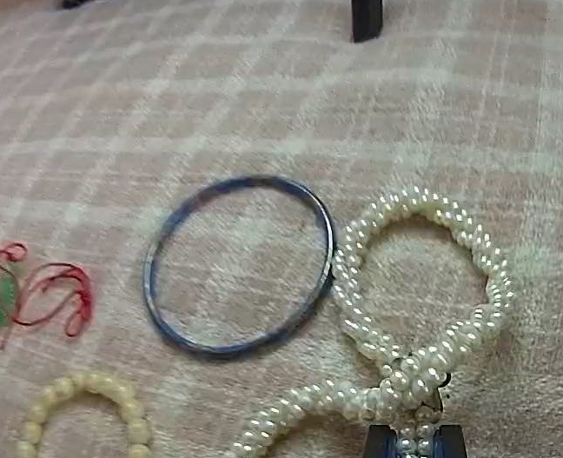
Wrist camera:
- If I'm looking through this camera, how far away is the spot at <78, 129>? No need to be exact. Say it as you would aloud.
- Two hundred seventy-two millimetres.
- Camera distance of the spot at <162, 252>? No need to be exact. Say it as you would aloud.
- One hundred ninety-six millimetres.
- Which sits further from the lens, the spot at <293, 305> or the spot at <210, 68>?
- The spot at <210, 68>.
